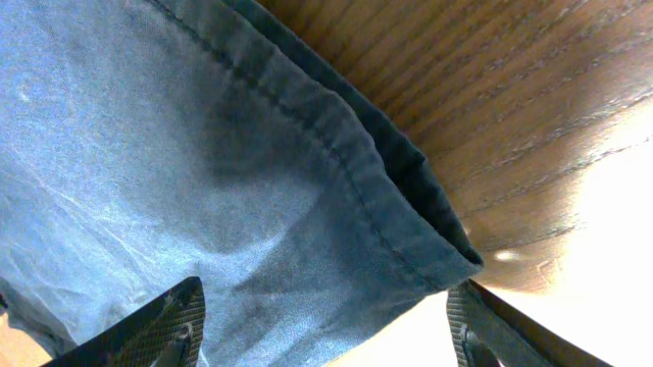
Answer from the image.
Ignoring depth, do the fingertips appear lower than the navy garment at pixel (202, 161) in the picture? yes
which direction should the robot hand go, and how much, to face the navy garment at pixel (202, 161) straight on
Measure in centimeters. left by 4.2 centimeters, up by 3.0 centimeters
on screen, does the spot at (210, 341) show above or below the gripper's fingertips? below
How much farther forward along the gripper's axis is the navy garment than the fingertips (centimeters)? roughly 3.4 centimeters
